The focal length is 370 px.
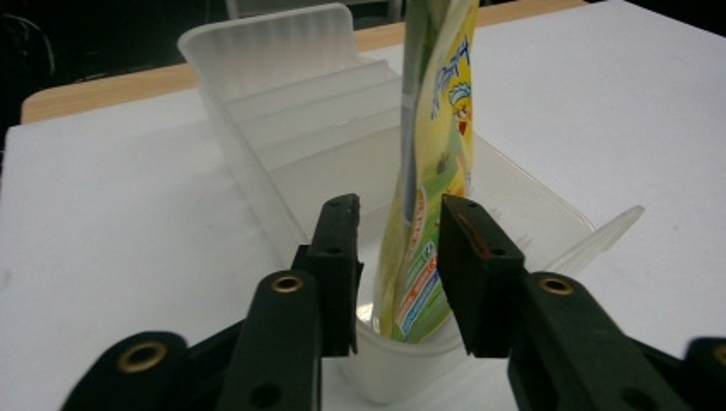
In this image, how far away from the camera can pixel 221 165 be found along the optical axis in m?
0.42

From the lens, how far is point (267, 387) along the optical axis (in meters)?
0.05

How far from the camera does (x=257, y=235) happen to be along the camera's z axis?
35.4cm

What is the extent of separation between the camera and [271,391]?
5.0cm

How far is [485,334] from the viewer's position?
0.08m

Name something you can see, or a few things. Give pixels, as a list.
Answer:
- container (291, 103)
- pouch (434, 146)
